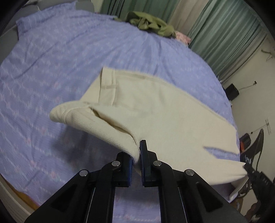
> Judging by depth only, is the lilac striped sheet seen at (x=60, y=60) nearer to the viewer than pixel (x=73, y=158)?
No
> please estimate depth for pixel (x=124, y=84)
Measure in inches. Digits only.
13.4
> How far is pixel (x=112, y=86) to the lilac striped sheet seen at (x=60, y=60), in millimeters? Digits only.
292
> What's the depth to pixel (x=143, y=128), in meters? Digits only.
0.286
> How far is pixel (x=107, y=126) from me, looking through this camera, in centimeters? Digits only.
11.4
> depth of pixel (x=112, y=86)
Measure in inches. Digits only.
12.6
